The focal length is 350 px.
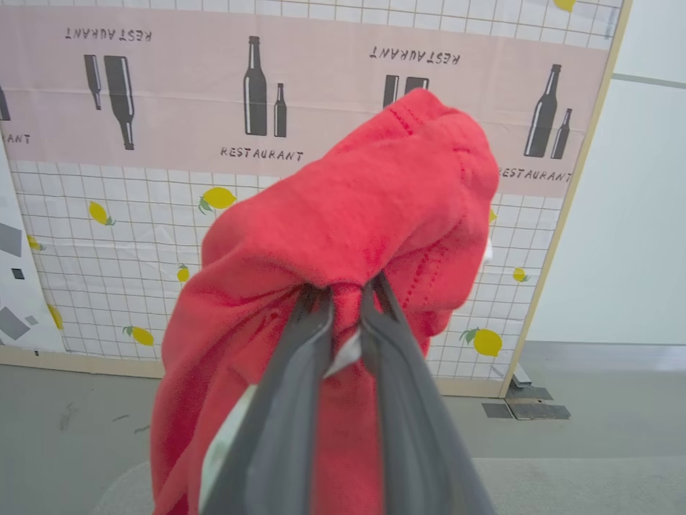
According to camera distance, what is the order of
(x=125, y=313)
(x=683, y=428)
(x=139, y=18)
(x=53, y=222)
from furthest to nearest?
(x=683, y=428) → (x=125, y=313) → (x=53, y=222) → (x=139, y=18)

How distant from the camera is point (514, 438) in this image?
0.943m

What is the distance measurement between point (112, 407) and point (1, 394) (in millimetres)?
335

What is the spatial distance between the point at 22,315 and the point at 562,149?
1.404 metres

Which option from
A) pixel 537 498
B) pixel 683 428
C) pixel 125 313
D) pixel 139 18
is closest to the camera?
pixel 537 498

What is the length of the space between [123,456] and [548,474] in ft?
2.856

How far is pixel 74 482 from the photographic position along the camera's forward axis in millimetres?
735

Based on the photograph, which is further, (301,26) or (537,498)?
(301,26)

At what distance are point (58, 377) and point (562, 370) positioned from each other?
62.17 inches

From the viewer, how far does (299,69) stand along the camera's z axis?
0.653 metres

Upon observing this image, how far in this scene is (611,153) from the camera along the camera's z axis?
2.983ft

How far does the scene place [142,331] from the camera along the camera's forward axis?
920 mm

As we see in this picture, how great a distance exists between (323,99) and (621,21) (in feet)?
1.939

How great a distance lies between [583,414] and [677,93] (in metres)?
0.907

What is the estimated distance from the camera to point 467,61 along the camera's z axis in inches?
25.98

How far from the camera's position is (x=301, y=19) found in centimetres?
61.7

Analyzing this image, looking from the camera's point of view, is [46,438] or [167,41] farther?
[46,438]

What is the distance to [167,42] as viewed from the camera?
62.3 centimetres

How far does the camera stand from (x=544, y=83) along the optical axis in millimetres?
683

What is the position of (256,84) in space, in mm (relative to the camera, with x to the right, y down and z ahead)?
(-169, -340, 661)

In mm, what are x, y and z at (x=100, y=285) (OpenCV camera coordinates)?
(-613, 71, 855)

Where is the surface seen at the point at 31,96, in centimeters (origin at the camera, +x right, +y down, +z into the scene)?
(-63.3, -32.8, 65.4)

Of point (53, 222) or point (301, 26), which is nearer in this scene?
point (301, 26)
